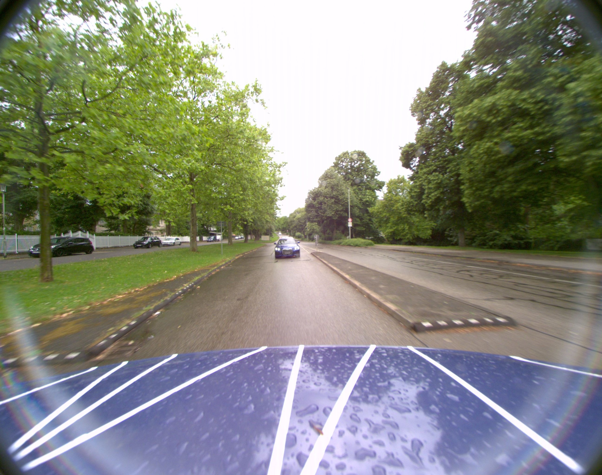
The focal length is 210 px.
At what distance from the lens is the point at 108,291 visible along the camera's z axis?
21.0 feet

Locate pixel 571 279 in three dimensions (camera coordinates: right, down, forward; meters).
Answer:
(9.31, 1.39, 7.32)

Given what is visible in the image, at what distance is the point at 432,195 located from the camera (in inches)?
658

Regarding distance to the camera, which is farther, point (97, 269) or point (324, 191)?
point (324, 191)

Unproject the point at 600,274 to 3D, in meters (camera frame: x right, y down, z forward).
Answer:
(11.05, 1.26, 7.82)

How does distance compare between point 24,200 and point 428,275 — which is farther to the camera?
point 24,200

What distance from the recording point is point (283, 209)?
68.3 ft

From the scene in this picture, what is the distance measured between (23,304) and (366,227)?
1718 inches

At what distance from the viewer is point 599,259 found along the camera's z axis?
994cm

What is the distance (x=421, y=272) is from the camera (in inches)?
356

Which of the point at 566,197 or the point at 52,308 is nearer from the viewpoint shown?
the point at 52,308

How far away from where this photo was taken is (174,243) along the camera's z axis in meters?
35.4

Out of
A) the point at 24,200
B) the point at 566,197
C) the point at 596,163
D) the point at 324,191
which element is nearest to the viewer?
the point at 596,163

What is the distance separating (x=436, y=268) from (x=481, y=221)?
14.2m

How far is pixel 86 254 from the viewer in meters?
18.4

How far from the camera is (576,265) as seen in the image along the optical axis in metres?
9.32

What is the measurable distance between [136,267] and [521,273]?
674 inches

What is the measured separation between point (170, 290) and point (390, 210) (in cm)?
3219

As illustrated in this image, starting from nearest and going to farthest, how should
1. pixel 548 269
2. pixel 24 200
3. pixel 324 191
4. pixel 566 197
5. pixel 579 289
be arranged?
pixel 579 289 → pixel 548 269 → pixel 566 197 → pixel 24 200 → pixel 324 191

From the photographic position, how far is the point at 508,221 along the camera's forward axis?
16617 millimetres

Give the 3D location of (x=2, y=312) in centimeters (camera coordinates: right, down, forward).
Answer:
(-653, 157, 460)

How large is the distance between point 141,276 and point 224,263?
537cm

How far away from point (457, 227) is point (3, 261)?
33.3m
